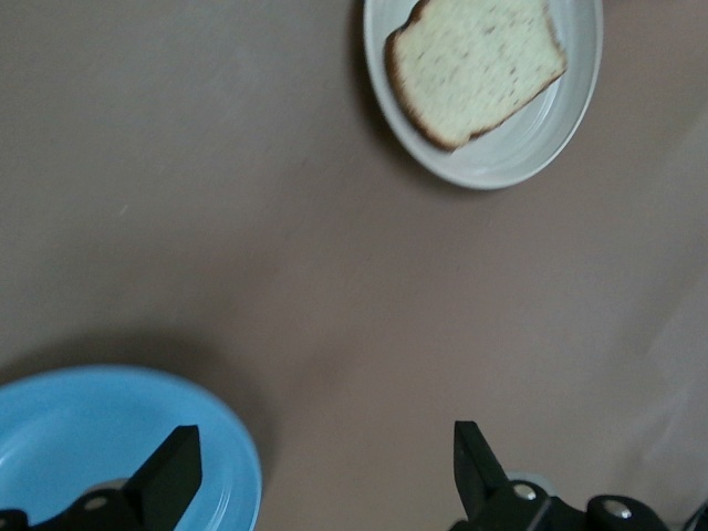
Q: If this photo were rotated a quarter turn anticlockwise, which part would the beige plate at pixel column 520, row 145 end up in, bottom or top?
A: top
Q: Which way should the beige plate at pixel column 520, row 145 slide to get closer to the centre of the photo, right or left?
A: left
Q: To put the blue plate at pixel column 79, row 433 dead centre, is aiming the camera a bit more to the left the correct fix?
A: yes
